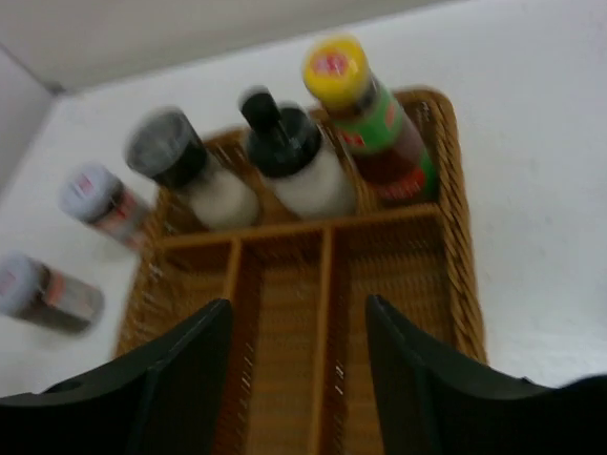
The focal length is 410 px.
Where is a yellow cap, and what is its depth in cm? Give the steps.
Location: (336, 73)
Opposite edges: (321, 42), (351, 102)
Size in pixels = √((351 - 321)² + (102 - 42)²) = 67 px
Physical size ≈ 3.5 cm
Distance = focal length × physical size / size in pixels = 410 × 3.5 / 67 = 21.4 cm
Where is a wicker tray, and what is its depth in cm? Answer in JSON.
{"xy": [299, 432], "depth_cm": 31.4}
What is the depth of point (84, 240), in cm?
53.5
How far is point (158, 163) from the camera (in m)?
0.319
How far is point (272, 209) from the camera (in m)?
0.424
